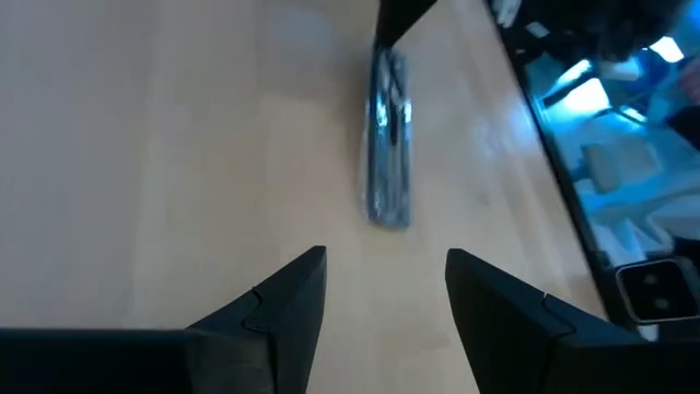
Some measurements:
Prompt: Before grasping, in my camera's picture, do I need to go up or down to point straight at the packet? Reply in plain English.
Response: The answer is up.

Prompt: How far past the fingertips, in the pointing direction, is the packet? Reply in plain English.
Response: About 10 centimetres, forward only.

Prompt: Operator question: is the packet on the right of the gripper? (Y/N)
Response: Y

